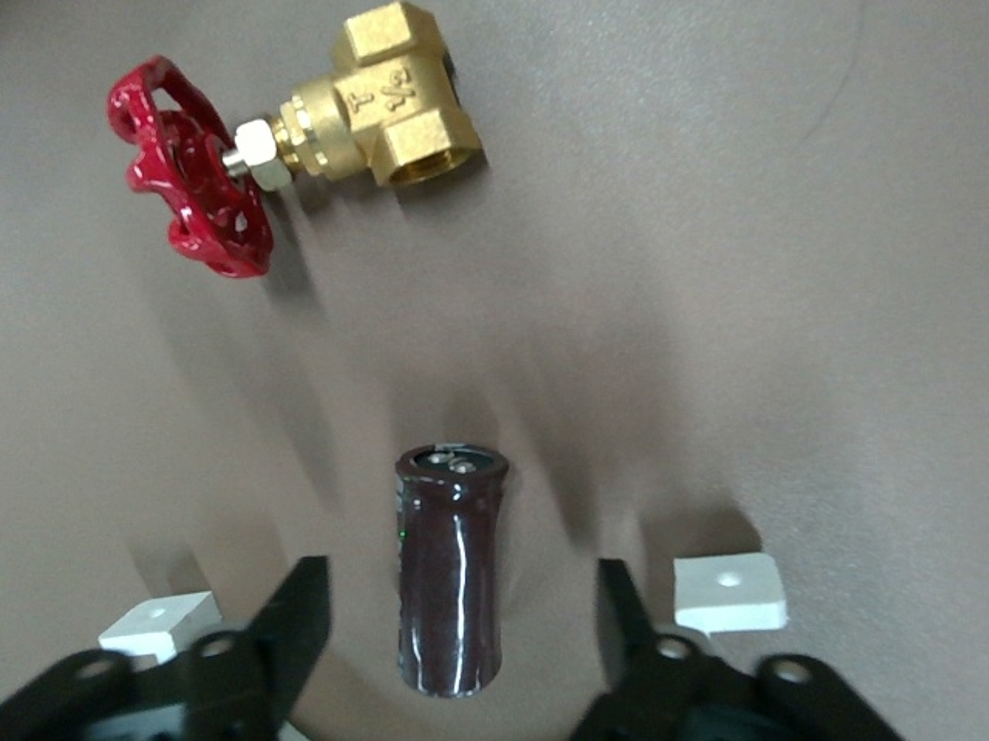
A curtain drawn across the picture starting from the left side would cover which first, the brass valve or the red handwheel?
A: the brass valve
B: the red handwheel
B

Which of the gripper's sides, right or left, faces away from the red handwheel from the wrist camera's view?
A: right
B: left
A

